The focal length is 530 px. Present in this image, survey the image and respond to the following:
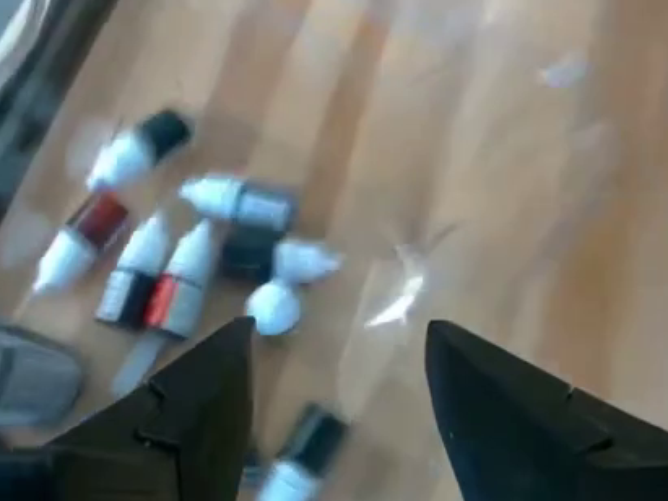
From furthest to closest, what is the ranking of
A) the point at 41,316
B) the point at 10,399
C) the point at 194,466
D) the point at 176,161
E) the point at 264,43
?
1. the point at 264,43
2. the point at 176,161
3. the point at 41,316
4. the point at 10,399
5. the point at 194,466

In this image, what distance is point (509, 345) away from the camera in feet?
0.697

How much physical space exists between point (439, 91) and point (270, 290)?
0.397 ft

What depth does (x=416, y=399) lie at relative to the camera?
203 millimetres

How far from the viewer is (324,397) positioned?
0.658ft

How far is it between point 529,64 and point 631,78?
0.048 metres

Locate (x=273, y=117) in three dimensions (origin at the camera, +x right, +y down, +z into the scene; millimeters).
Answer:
(-27, -59, 233)

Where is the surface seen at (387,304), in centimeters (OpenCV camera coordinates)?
(2.1, 2.2, 21.3)

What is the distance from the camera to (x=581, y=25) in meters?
0.260

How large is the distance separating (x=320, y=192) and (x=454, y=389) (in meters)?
0.142

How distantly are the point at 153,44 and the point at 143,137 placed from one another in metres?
0.054

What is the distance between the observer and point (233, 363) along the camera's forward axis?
8.1 cm

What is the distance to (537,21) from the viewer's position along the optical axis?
25.8 centimetres

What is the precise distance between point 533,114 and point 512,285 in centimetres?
8.1

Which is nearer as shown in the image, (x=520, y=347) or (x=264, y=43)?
(x=520, y=347)

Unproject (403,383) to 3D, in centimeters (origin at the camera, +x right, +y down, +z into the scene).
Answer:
(2.7, 5.1, 20.5)

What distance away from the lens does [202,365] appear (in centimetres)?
7.9

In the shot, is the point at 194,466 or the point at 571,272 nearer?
the point at 194,466

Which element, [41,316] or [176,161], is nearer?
[41,316]

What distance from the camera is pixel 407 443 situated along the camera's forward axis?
19.9 cm

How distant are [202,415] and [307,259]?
14.4 cm

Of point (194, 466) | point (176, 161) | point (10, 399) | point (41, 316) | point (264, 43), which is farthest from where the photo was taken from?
point (264, 43)

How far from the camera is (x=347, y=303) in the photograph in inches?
8.34
